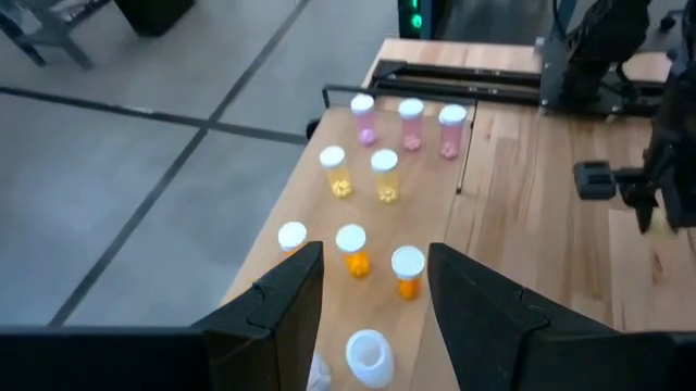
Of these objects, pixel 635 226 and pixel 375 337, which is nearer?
pixel 375 337

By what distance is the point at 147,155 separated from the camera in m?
2.08

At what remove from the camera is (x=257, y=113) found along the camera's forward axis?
214.3 centimetres

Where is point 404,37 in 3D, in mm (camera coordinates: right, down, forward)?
(350, -1048, 2280)

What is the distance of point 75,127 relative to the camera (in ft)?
7.73

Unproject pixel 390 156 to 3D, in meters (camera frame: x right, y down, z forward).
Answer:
(0.040, -0.041, 0.350)

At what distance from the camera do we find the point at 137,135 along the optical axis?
86.94 inches

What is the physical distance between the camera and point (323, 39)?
8.228ft

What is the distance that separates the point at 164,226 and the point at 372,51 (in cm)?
164.1

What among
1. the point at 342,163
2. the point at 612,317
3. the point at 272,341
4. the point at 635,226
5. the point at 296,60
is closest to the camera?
the point at 272,341

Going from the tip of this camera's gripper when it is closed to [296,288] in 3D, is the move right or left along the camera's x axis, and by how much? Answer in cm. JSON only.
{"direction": "left", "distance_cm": 2.1}

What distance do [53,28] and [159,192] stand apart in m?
1.84

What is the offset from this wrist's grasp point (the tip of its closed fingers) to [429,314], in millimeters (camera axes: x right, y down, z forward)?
(62, 87, 211)

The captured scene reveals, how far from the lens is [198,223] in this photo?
67.62 inches

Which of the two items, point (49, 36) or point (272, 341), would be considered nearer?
point (272, 341)

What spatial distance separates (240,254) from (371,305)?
4.416ft

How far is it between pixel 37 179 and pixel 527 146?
2662mm

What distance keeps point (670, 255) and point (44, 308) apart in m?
2.15

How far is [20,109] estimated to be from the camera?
2.60 meters

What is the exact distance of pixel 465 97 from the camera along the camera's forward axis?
678 mm

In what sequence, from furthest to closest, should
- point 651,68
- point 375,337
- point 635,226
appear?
point 651,68 > point 635,226 > point 375,337

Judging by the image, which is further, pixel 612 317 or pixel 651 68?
pixel 651 68

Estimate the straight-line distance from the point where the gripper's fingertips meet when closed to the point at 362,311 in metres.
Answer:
0.24

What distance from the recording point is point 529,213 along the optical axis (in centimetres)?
51.8

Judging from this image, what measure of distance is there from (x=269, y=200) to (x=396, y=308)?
4.829 ft

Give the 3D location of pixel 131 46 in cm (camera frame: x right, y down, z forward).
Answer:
(-183.1, -127.5, 291.2)

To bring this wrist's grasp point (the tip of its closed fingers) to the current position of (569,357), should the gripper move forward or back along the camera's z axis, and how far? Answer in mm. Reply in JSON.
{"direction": "back", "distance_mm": 60}
